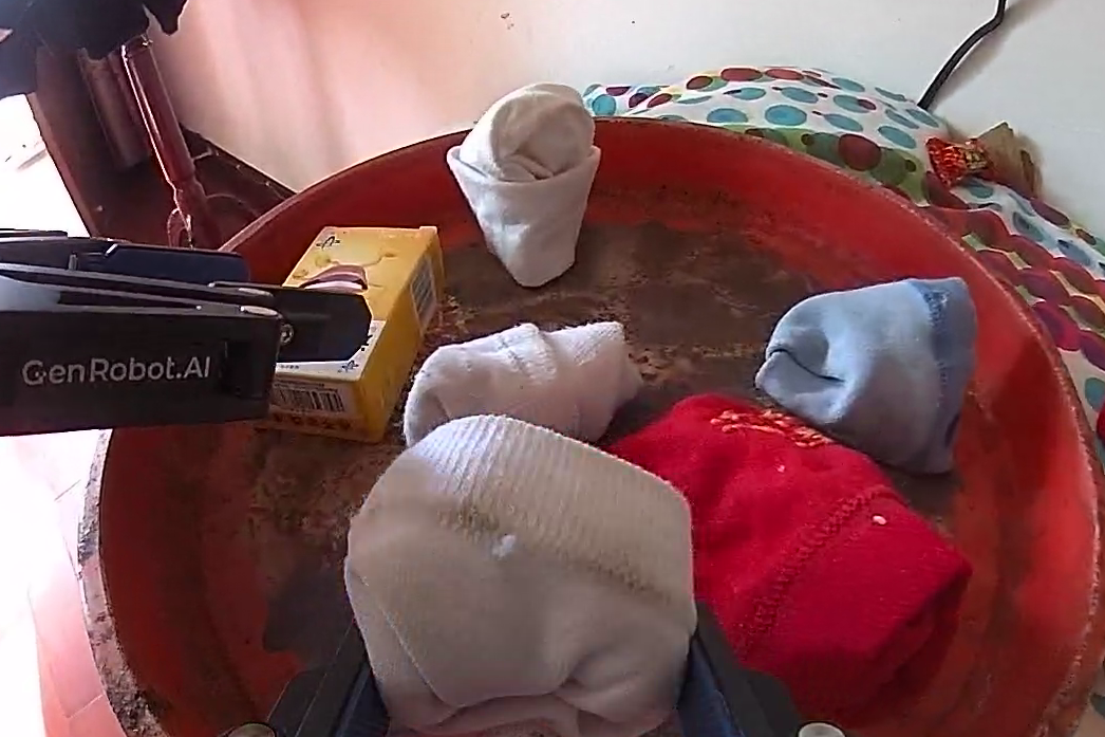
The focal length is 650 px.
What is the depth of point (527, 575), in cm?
9.1
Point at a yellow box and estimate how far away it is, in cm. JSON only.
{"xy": [400, 335], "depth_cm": 22.0}
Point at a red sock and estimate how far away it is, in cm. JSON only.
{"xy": [792, 535], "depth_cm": 13.0}
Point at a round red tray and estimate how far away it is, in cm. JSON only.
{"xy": [1056, 408], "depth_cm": 16.2}
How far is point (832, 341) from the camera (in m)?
0.177
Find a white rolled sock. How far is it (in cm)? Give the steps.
Pixel: (518, 577)
Edge pixels: (344, 562), (693, 597)
Size in pixels = √((693 - 344)² + (597 - 562)²) = 351 px
Actual size ≈ 5.4 cm
Distance from the camera = focal length × actual size / size in pixels = 650 × 5.4 / 351 = 10.0 cm
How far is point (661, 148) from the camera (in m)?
0.284
